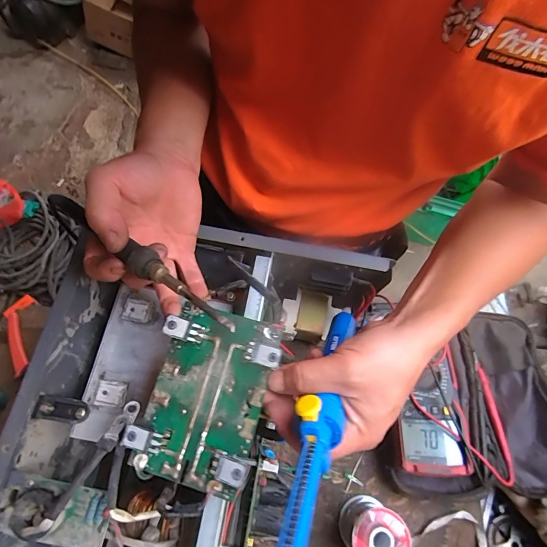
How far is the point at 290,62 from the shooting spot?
273 millimetres

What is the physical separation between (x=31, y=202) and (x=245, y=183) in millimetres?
1235

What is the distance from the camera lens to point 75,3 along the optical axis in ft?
5.278

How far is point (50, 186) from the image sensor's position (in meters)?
1.379

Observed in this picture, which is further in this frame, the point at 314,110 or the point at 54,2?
the point at 54,2

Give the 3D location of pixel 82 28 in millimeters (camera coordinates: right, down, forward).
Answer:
(-888, -1136, 1679)

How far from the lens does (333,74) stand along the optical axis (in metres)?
0.266

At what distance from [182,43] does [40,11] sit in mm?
1718

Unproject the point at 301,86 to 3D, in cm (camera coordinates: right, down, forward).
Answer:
(2.2, -14.8, 28.8)

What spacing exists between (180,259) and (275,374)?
135 millimetres

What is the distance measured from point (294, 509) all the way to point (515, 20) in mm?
287

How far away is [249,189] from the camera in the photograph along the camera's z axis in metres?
0.401

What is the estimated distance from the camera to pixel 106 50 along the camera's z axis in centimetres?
167.9

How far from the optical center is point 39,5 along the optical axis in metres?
1.522

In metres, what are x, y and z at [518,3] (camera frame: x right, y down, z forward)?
(0.127, -0.140, 0.188)

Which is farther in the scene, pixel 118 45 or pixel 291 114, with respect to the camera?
pixel 118 45

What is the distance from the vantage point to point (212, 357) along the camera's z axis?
0.927 feet

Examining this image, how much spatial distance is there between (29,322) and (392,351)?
0.496 metres

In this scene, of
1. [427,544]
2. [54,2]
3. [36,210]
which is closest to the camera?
[427,544]

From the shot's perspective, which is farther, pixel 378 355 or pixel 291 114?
pixel 291 114

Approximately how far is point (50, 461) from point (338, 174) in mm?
403

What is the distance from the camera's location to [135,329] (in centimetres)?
36.3

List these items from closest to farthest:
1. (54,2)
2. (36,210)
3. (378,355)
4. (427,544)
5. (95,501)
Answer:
1. (378,355)
2. (95,501)
3. (427,544)
4. (36,210)
5. (54,2)
